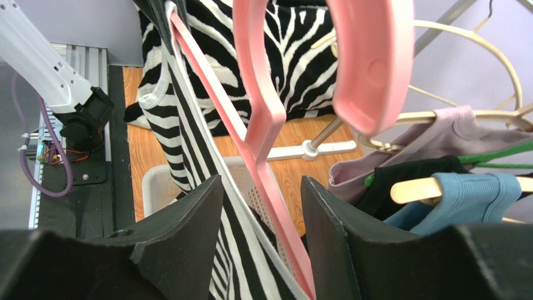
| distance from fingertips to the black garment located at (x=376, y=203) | 11.6 inches. |
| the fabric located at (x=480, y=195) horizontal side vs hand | Right. |
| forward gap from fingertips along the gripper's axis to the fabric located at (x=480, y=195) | 2.2 inches. |
